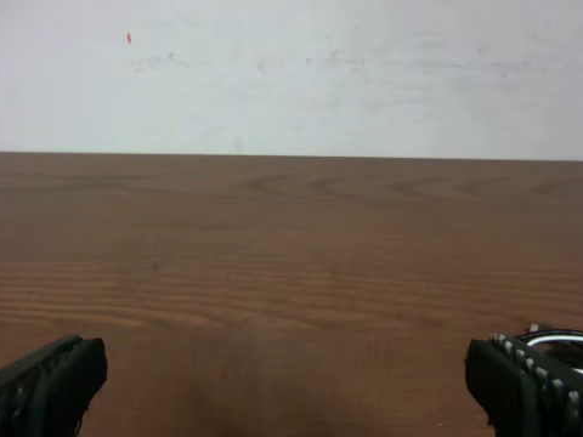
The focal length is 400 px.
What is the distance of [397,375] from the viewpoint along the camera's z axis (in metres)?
0.284

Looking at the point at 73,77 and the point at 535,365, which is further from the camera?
the point at 73,77

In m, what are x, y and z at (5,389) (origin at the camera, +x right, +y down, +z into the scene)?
(-0.050, 0.030, 0.068)

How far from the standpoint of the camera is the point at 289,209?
18.77 inches

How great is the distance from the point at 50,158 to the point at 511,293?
633 millimetres

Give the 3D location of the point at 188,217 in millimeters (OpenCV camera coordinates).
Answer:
(-119, -1, 456)

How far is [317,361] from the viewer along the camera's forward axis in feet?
0.958

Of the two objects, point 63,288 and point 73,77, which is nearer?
point 63,288

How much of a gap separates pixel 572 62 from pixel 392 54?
256 millimetres

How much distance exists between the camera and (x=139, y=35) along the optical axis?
0.524 m

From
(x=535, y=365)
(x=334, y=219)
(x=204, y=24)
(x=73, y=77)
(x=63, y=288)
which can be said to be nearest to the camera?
(x=535, y=365)

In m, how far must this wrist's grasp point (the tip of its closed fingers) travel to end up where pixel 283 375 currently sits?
0.202

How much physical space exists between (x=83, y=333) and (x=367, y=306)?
0.233 m

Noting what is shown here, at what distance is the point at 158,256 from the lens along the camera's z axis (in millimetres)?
394

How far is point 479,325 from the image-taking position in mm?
326

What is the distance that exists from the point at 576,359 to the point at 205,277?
301 mm

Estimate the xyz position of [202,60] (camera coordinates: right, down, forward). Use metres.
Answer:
(-0.123, -0.218, 0.540)

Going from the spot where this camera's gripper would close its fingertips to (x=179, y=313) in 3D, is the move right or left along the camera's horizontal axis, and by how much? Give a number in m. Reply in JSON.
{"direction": "left", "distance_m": 0.093}

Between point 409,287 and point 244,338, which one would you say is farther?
point 409,287

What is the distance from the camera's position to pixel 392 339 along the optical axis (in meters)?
0.312

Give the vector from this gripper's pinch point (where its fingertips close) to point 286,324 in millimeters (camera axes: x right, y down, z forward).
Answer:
(-3, 53, 227)

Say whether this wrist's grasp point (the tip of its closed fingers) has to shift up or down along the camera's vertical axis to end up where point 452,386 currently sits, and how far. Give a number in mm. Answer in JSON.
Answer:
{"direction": "down", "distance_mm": 85}

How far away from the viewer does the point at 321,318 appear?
0.329 metres

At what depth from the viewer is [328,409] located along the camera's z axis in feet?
0.851

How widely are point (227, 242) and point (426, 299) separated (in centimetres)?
20.5

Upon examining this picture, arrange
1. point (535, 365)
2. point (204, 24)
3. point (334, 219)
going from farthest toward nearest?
point (204, 24) → point (334, 219) → point (535, 365)

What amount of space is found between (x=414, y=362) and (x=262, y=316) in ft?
0.407
